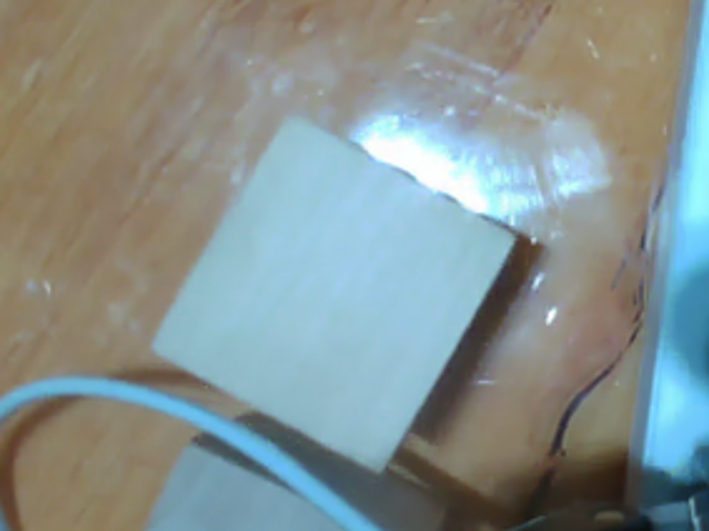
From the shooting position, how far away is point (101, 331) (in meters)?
0.267

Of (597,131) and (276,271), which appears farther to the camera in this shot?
(597,131)

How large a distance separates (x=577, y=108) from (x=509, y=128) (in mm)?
16

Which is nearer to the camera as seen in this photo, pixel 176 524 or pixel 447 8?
pixel 176 524

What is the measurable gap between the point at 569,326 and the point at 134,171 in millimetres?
104

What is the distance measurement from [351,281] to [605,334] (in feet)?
0.229

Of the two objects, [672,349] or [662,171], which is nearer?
[672,349]

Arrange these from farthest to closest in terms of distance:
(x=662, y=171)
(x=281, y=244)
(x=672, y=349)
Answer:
(x=662, y=171)
(x=281, y=244)
(x=672, y=349)

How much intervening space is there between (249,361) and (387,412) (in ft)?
0.087

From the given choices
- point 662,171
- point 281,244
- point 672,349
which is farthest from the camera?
point 662,171

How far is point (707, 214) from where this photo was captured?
19.2 centimetres

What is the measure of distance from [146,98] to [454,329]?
10.1 centimetres

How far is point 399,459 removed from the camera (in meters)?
0.256

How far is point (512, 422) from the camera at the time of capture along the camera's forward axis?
0.252m

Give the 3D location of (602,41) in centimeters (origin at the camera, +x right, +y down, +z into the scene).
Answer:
(5.5, -5.0, 24.8)

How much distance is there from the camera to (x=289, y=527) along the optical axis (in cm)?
20.7

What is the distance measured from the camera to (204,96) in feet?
0.863

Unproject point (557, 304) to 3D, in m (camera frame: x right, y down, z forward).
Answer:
(0.045, 0.009, 0.250)

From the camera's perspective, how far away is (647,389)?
20.2cm

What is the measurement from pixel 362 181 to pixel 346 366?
34mm

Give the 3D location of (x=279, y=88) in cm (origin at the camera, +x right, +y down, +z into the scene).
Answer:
(-1.7, -4.0, 26.0)

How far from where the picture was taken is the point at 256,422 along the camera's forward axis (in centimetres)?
22.0

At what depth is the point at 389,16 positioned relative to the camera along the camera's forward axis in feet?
0.839
